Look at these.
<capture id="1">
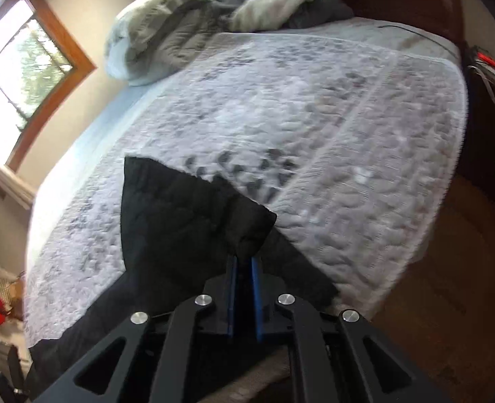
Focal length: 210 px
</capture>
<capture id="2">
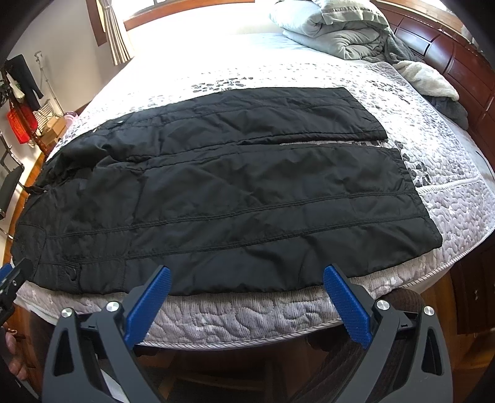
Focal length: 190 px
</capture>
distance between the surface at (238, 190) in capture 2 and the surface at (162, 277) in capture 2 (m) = 0.152
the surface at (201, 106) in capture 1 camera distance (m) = 0.404
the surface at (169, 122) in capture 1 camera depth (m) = 0.414
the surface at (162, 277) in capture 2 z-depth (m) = 0.097
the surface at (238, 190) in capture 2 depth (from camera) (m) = 0.231
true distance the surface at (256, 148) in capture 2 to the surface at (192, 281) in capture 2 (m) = 0.197
